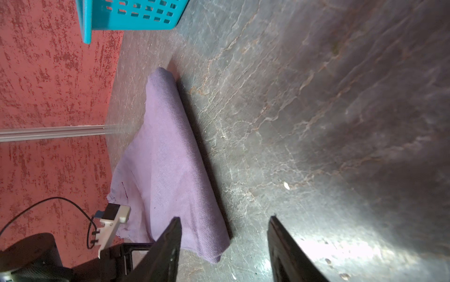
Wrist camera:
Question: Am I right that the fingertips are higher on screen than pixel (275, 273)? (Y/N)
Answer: Y

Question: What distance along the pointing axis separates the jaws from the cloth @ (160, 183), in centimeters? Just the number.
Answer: 14.8

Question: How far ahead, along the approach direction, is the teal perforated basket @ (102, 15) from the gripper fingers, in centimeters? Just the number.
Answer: 13.3

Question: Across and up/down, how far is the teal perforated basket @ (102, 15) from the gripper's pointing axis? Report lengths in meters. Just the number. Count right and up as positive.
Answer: (-0.124, 0.121)

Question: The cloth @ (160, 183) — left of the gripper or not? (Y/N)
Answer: Y

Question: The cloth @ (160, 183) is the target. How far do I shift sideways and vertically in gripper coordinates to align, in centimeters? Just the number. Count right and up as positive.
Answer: (-10.9, -9.8)

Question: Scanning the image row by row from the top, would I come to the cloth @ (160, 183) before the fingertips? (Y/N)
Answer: Y

